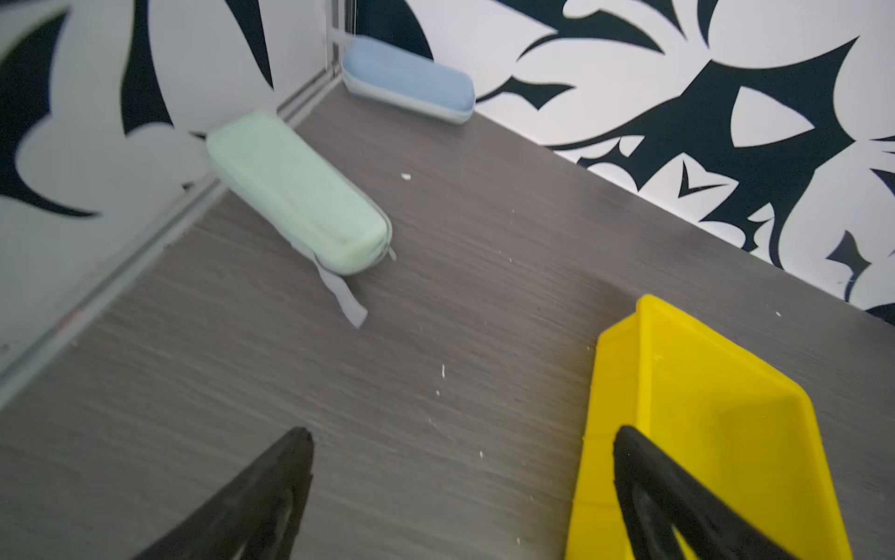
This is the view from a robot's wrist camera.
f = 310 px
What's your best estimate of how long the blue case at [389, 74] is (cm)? 17.6cm.
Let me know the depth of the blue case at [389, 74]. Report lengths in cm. 40.1cm.
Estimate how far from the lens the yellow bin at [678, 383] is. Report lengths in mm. 331mm.
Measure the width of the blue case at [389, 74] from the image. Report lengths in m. 0.073m.
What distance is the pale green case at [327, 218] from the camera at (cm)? 26.7cm.
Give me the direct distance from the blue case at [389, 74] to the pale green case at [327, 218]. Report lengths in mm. 237mm.
